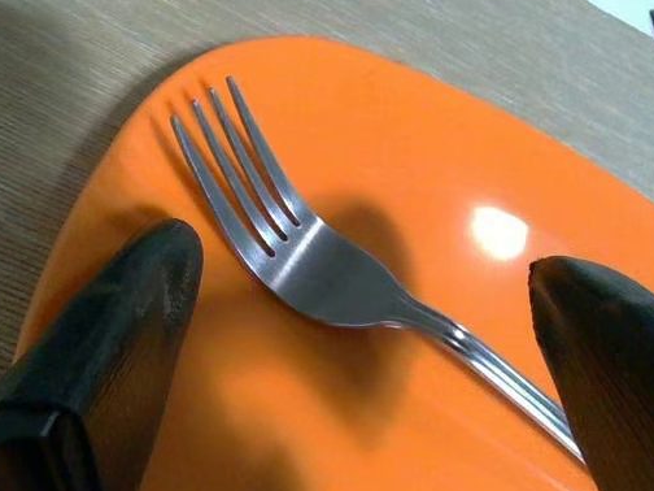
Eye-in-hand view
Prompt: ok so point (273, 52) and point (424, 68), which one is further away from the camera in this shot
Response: Point (424, 68) lies farther out.

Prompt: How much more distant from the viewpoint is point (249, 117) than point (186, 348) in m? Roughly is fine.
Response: 0.03 metres farther.

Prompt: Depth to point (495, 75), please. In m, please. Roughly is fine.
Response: The depth is 0.22 metres.

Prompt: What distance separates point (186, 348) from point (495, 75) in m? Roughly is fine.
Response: My estimate is 0.18 metres.

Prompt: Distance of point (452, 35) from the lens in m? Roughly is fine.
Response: Estimated at 0.23 metres.

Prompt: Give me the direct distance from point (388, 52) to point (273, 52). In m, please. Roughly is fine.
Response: About 0.07 metres.

